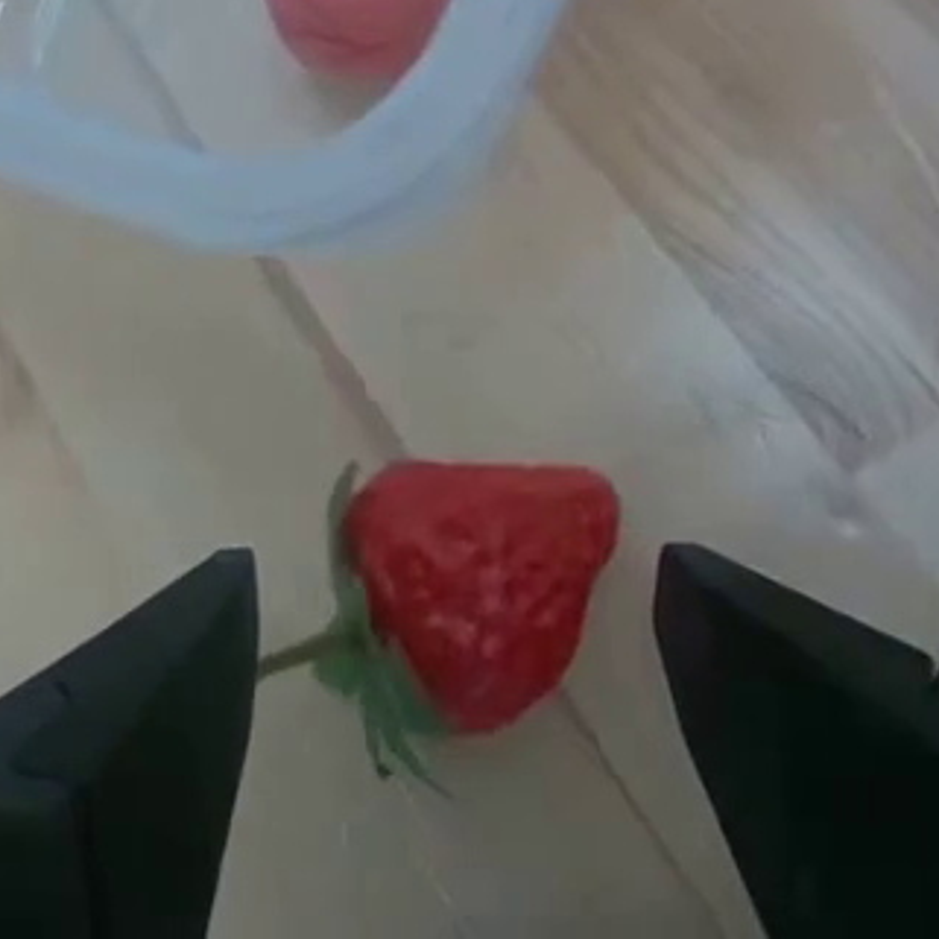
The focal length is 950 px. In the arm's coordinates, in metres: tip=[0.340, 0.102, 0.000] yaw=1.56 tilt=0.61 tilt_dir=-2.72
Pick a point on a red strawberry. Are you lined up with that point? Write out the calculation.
Red strawberry: pixel (481, 574)
Where the gripper would land if lowered straight down: (462, 580)
Gap right in the picture ~ 0.004 m
Gap up in the picture ~ 0.000 m
Picture right, in the arm's axes = (cos(yaw), sin(yaw)) = (cos(1.56), sin(1.56)) = (0.011, 1.000)
Picture up, in the arm's axes = (-sin(yaw), cos(yaw)) = (-1.000, 0.011)
Move = gap right * picture right + gap up * picture up = 0.004 * (0.011, 1.000) + 0.000 * (-1.000, 0.011) = (0.000, 0.004) m
New position = tip + move = (0.340, 0.102) + (0.000, 0.004) = (0.340, 0.106) m
Distance to move = sqrt(0.000**2 + 0.004**2) = 0.004 m
Lined up (within 0.02 m)? 0.004 < 0.02, so yes
